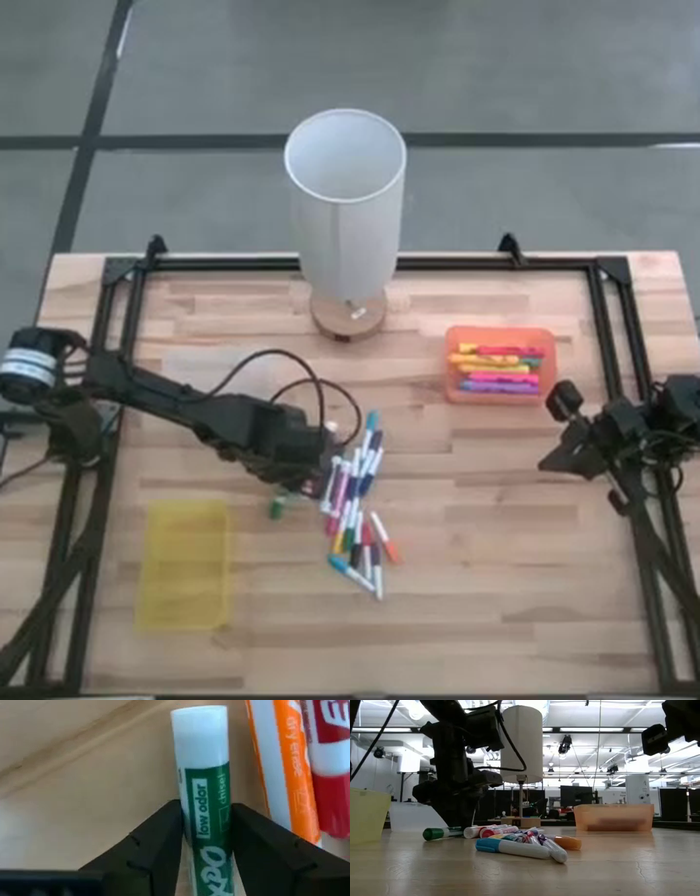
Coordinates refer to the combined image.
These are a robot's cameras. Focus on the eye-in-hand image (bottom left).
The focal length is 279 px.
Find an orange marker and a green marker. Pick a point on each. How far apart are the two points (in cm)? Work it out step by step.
Orange marker: pixel (276, 738), depth ~ 8.5 cm
Green marker: pixel (205, 815), depth ~ 9.0 cm
Difference in the image plane ~ 3.3 cm
Depth difference = 9.0 - 8.5 = 0.5 cm
Total distance = sqrt(difference in the image plane**2 + depth difference**2) = sqrt(3.3**2 + 0.5**2) = 3.3 cm
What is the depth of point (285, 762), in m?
0.09
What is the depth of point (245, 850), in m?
0.09
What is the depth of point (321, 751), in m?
0.09
